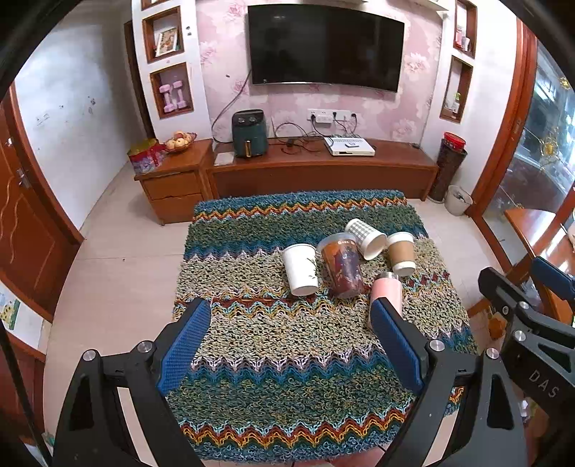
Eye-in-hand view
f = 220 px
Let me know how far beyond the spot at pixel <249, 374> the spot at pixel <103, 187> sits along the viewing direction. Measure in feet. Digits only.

4.6

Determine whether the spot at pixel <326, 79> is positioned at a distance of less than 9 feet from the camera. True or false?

True.

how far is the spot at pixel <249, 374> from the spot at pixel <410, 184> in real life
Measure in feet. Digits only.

5.6

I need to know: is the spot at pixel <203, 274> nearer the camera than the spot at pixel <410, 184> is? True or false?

True.

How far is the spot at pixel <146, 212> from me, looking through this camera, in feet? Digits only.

5.3

